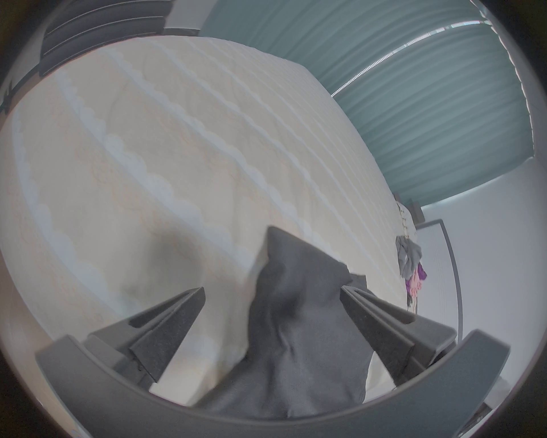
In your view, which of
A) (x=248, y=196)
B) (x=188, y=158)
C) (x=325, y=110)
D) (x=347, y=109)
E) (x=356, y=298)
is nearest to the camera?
(x=356, y=298)

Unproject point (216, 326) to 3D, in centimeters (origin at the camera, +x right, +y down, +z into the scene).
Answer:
(-4.3, 8.1, 9.3)

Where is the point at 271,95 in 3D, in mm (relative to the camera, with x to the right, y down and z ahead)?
(-4, -254, 248)

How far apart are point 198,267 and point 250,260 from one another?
45 mm

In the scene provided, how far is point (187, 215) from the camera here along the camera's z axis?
0.338 ft

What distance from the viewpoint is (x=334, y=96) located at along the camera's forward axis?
1.063 m

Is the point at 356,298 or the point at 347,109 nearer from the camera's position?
the point at 356,298

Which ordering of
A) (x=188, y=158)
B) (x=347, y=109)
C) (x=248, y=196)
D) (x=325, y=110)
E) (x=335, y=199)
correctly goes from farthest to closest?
(x=347, y=109) > (x=325, y=110) > (x=335, y=199) > (x=248, y=196) > (x=188, y=158)

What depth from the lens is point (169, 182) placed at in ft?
0.325

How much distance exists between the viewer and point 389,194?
0.975 meters

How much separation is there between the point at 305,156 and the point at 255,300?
22.9 cm

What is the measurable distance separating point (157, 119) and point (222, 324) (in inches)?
7.52

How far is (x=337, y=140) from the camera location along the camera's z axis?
415mm

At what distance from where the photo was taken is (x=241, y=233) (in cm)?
12.9

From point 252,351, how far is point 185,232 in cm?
11.1

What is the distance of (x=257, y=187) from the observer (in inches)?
6.10

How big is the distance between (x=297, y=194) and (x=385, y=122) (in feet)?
5.219

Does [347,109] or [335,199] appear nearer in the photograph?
[335,199]

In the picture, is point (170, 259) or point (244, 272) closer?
point (170, 259)

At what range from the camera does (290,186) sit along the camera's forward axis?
19.2 cm

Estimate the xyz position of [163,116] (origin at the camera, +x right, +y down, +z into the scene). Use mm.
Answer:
(-107, -100, 105)

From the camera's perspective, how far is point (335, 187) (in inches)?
11.14

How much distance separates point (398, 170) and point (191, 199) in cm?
197.1
